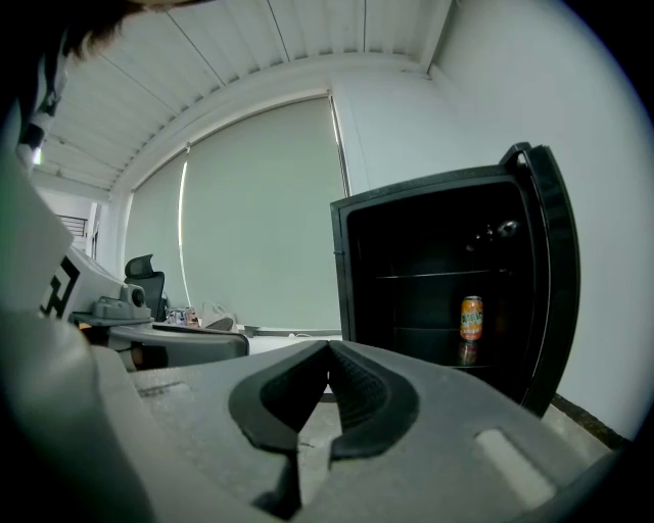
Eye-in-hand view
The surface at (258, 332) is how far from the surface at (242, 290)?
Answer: Roughly 15.0 in
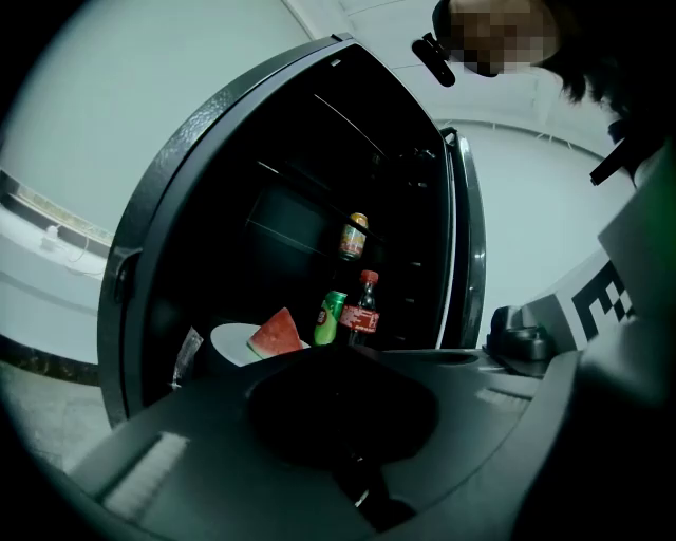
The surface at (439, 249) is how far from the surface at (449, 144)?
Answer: Roughly 12.0 in
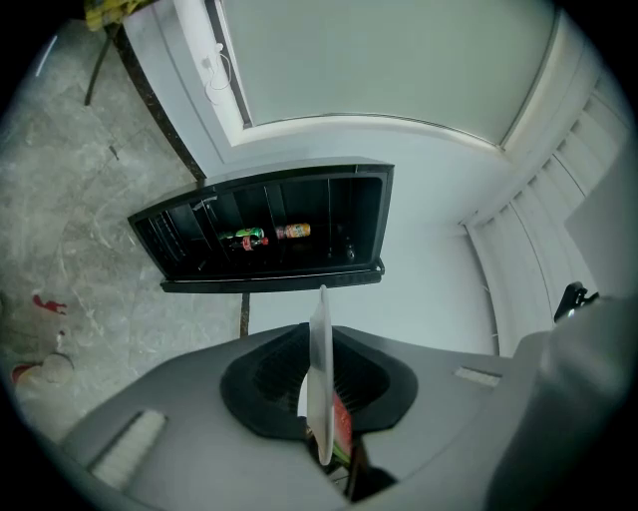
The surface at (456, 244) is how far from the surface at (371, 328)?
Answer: Roughly 56.4 in
